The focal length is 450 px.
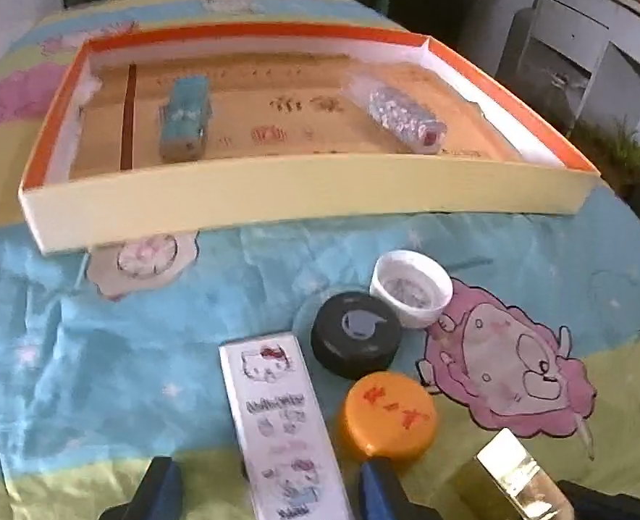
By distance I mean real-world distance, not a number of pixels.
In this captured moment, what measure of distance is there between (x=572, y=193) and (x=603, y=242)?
3.7 centimetres

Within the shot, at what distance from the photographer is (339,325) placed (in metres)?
0.144

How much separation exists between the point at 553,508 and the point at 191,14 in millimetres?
574

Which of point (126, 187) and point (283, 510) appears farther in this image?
point (126, 187)

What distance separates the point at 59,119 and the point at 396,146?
0.190 meters

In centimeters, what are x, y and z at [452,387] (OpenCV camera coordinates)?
(4.7, 4.2, 14.5)

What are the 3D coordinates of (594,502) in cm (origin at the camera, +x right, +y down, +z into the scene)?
(8.5, 6.5, 10.0)

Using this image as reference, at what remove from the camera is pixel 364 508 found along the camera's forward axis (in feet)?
0.346

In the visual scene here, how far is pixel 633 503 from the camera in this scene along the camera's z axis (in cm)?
9.4

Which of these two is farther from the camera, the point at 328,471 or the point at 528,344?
the point at 528,344

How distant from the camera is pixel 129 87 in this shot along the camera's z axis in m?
0.283

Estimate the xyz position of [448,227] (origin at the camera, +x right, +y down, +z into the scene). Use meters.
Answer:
(0.061, -0.017, 0.208)

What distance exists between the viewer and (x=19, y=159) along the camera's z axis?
0.215m

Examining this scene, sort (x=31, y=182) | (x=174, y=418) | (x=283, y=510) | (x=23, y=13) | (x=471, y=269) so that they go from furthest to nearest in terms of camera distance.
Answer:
1. (x=23, y=13)
2. (x=471, y=269)
3. (x=31, y=182)
4. (x=174, y=418)
5. (x=283, y=510)

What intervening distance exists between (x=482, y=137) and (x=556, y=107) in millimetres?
1433

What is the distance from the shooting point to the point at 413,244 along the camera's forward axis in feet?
0.622

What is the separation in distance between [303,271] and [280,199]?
3.4cm

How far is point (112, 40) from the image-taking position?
0.979ft

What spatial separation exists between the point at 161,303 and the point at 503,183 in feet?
0.565

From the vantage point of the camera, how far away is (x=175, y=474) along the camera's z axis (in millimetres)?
103

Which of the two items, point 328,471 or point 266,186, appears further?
point 266,186

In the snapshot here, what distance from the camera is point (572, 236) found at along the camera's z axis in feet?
0.764

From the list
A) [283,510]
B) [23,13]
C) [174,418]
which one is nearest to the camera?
[283,510]
